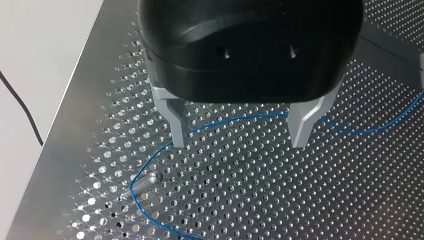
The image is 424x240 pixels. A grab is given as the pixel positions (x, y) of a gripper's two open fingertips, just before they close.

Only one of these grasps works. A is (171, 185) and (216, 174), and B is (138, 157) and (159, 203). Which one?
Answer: B

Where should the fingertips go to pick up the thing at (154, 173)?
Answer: [[138, 166], [155, 197]]

